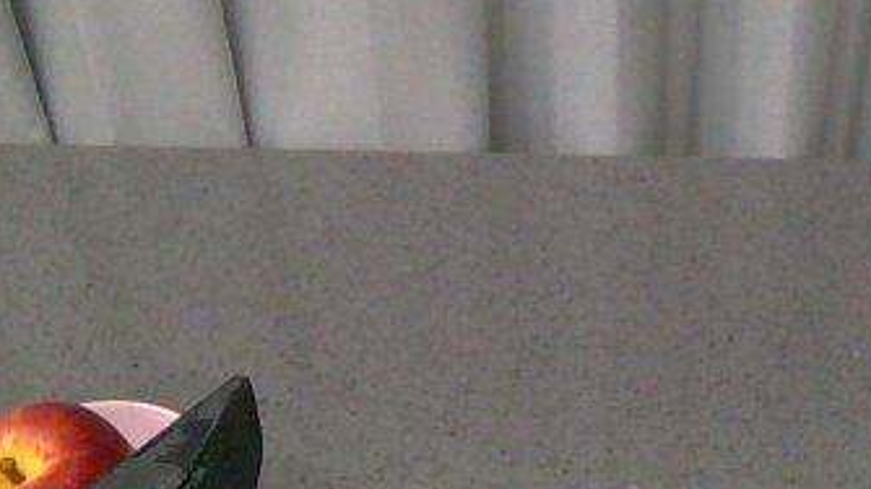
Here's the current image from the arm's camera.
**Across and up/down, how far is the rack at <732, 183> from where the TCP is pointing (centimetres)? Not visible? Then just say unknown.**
unknown

